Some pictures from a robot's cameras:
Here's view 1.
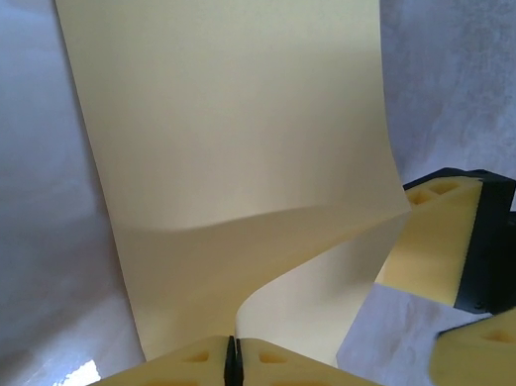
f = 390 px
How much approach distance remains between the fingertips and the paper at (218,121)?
around 6.1 cm

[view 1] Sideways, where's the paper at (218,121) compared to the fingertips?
0.6 cm to the left

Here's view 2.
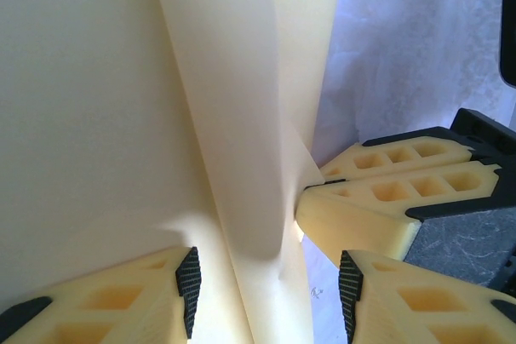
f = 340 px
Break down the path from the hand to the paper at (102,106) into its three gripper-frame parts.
3.4 cm to the left, 4.9 cm up, 0.5 cm back

